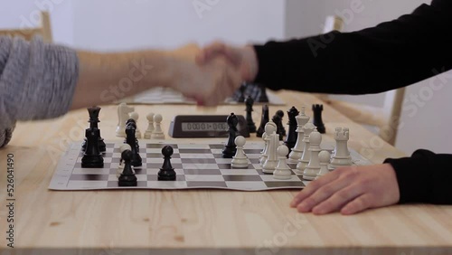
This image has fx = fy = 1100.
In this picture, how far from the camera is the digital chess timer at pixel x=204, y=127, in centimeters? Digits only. 202.5
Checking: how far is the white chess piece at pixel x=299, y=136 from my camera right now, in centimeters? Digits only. 182.5
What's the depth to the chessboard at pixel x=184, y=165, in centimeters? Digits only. 174.4
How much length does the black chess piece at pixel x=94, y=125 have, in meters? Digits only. 0.080
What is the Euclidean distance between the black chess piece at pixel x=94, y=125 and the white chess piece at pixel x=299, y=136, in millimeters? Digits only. 355
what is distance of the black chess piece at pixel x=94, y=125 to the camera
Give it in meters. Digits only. 1.887
